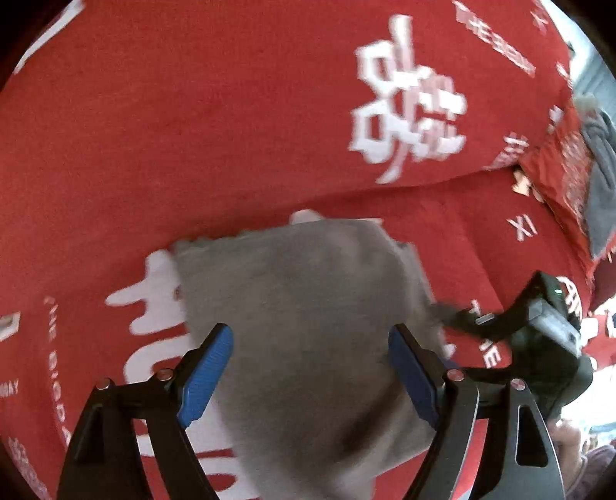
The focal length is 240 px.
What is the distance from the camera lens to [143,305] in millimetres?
258

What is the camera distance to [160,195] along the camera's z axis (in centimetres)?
19.8

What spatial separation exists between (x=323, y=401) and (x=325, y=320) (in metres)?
0.086

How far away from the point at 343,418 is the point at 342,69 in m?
0.341

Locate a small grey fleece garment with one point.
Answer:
(308, 307)

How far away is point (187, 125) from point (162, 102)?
0.034m

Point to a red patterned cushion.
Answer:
(569, 165)

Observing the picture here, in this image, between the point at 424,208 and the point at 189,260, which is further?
the point at 424,208

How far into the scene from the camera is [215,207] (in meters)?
0.252

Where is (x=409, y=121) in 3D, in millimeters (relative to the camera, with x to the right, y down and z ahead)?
(130, -181, 247)

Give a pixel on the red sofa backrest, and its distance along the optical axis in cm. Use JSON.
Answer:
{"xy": [231, 115], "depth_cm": 17.5}

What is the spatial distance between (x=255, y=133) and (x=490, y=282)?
0.434 meters

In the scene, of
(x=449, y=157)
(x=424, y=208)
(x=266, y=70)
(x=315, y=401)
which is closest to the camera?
(x=266, y=70)

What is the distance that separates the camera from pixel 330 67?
0.561 ft

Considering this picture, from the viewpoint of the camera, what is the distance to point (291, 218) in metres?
0.329

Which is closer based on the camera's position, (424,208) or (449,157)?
(449,157)

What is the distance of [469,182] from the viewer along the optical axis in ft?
1.383

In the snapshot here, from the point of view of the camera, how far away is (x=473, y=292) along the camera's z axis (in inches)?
12.61

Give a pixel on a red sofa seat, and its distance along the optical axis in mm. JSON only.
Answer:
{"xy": [442, 245], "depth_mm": 355}

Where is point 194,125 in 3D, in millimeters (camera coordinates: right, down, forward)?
(-102, -121, 165)

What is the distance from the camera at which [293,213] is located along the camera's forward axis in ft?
1.072
